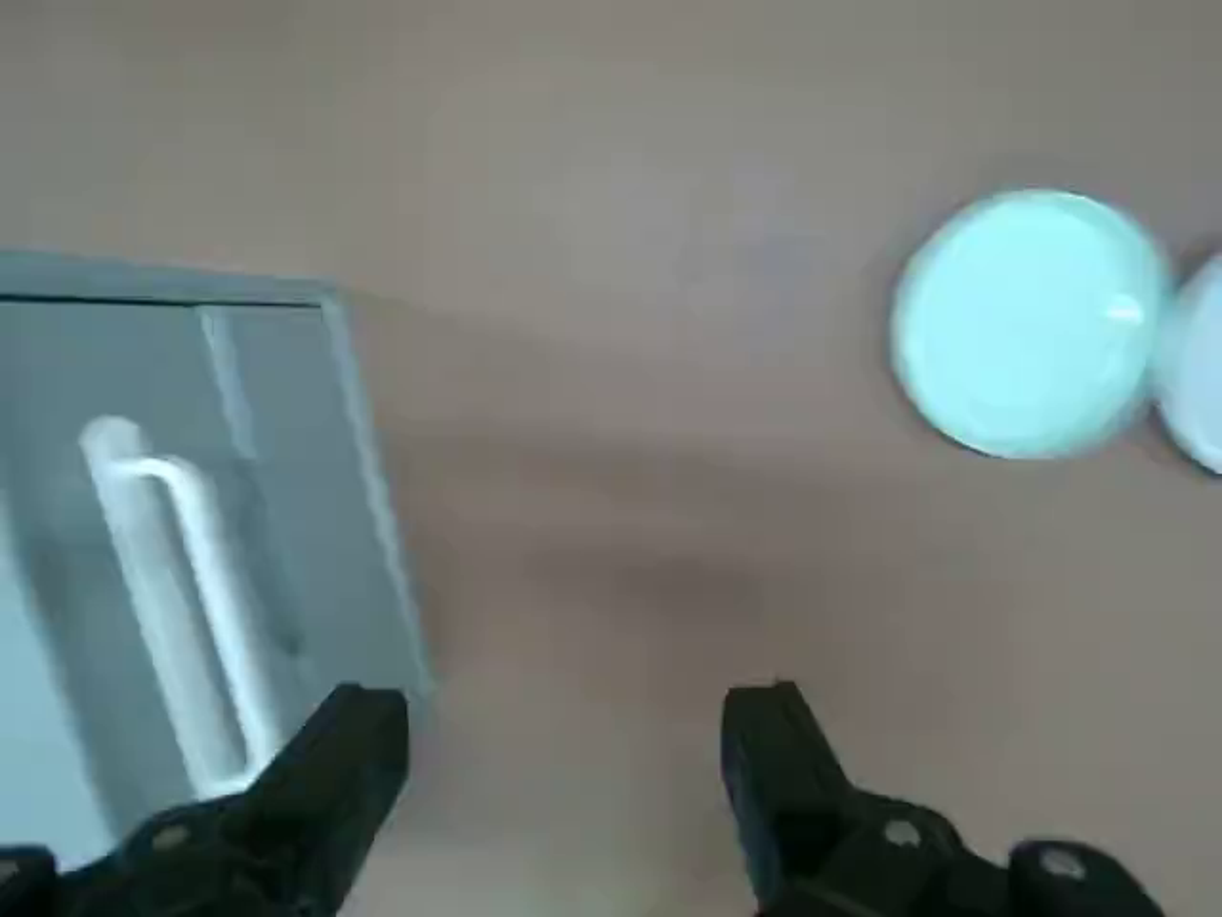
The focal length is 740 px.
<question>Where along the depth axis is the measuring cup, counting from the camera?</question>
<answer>This photo doesn't show any measuring cup.</answer>
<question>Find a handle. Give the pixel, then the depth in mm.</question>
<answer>(170, 572), 346 mm</answer>
